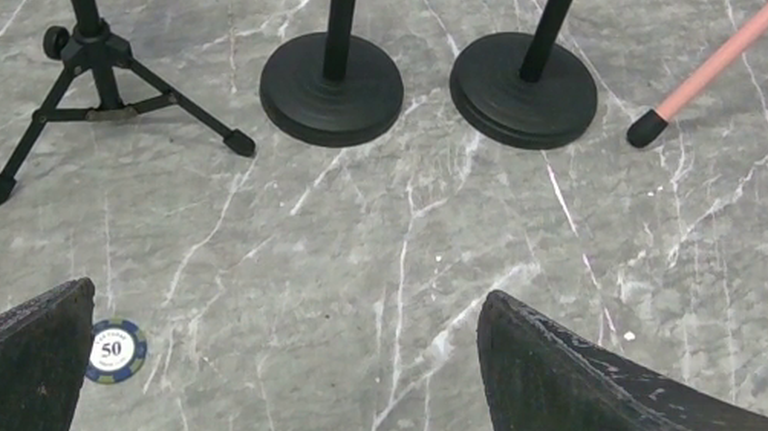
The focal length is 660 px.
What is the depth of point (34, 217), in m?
0.43
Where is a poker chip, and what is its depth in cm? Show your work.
Position in the image: (117, 355)
Edges: (113, 382), (124, 319)
Size in pixels = sqrt((124 - 113)^2 + (382 - 319)^2) = 64 px
Physical size: about 3.8 cm
Distance from the camera = focal length * physical size / size in pixels = 660 * 3.8 / 64 = 39.2 cm
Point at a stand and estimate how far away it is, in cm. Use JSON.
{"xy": [91, 49], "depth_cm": 41.4}
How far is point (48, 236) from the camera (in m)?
0.43
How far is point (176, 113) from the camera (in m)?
0.49
